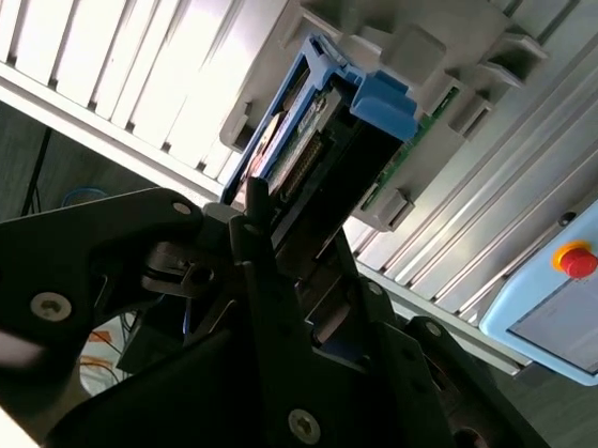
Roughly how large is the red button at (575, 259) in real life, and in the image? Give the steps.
True span ≈ 3.0 cm
Endpoints: (567, 251), (590, 274)
Span in pixels = √((590 - 567)² + (274 - 251)²) = 33 px
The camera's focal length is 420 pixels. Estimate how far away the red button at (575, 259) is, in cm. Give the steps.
Distance = focal length · true span / span in pixels = 420 · 3.0 / 33 = 38.2 cm
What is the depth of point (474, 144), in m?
0.412
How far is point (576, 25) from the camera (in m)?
0.355
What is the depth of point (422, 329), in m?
0.120
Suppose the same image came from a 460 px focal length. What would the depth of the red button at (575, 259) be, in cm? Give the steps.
Distance = focal length · true span / span in pixels = 460 · 3.0 / 33 = 41.8 cm
